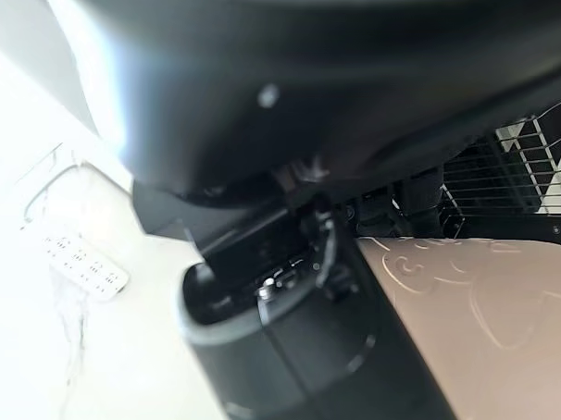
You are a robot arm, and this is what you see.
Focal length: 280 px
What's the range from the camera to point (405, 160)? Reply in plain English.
Approximately 7.2 cm.
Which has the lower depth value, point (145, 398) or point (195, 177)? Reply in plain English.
The nearer one is point (195, 177).
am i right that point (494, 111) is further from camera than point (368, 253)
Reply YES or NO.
NO
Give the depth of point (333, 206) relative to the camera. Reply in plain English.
Somewhere near 7.5 cm.
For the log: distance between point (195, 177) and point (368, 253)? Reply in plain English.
The distance is about 5.5 cm.
